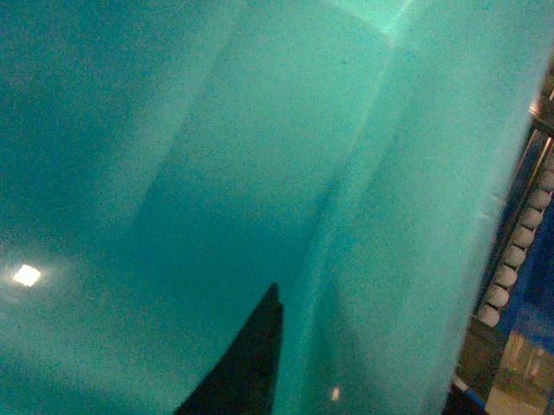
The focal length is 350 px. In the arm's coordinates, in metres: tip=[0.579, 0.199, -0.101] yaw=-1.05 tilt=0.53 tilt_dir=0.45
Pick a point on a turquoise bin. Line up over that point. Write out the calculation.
Turquoise bin: pixel (202, 153)
Spot straight below the gripper: (300, 263)
Offset right in the image: about -0.043 m
Offset up in the image: about 0.049 m
Image right, in the arm's axes = (cos(yaw), sin(yaw)) = (cos(-1.05), sin(-1.05)) = (0.498, -0.867)
Image up, in the arm's axes = (-sin(yaw), cos(yaw)) = (0.867, 0.498)
Move = offset right * image right + offset up * image up = -0.043 * (0.498, -0.867) + 0.049 * (0.867, 0.498) = (0.021, 0.062) m
Target = tip + move = (0.579, 0.199) + (0.021, 0.062) = (0.600, 0.261) m
Distance to move = sqrt(0.021^2 + 0.062^2) = 0.065 m
Lined up to begin with (within 0.02 m)? 0.065 >= 0.02, so no
